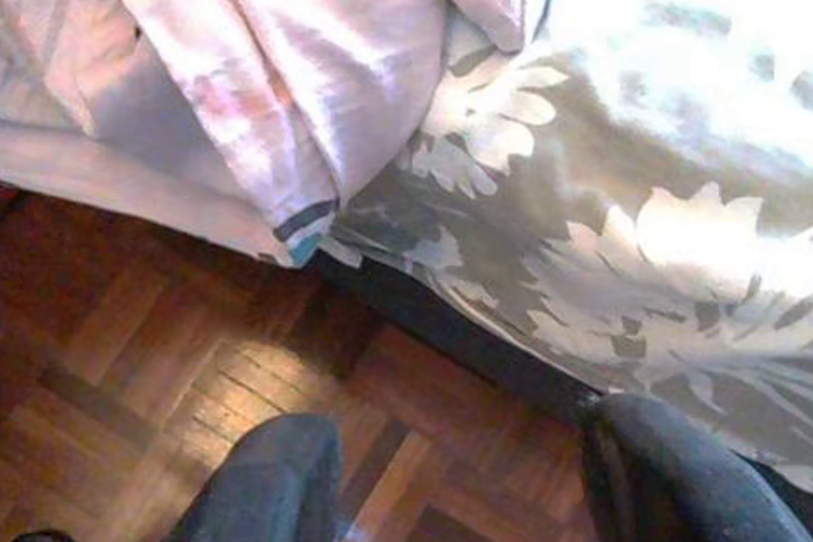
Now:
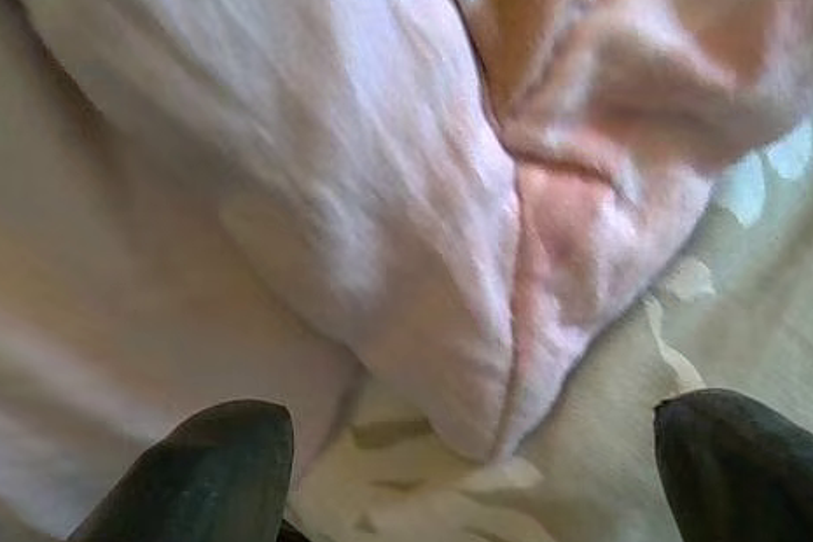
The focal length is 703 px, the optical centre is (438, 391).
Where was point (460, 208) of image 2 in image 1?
out of view
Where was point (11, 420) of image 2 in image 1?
[309, 62]
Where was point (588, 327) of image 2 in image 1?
out of view
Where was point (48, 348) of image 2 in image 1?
[323, 15]
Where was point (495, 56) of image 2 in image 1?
out of view
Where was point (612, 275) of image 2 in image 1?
out of view
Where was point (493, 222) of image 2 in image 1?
out of view
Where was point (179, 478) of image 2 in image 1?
on the gripper
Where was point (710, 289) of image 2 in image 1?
out of view
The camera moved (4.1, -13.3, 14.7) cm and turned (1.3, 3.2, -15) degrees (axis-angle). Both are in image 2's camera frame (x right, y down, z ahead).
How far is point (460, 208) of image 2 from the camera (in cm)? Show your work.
Same point in image 1: out of view, so can't triangulate
Depth ≈ 9.5 cm
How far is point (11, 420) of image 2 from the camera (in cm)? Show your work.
Same point in image 1: (309, 62)
Lens distortion: small
With the camera's turn undone = (309, 62) rotated by (-1.3, -3.2, 15) degrees = (358, 51)
Disparity in y = 51 - 420 = -369 px
Pixels from centre = 51 - 391 = -340 px
Depth = (focal length × move down - pixels from centre × move ahead) / disparity = (703 × (-13.3) - (-340) × 14.7) / (-369) = (-9349.9 - (-4998)) / (-369) = -4351.9 / (-369) = 11.8 cm
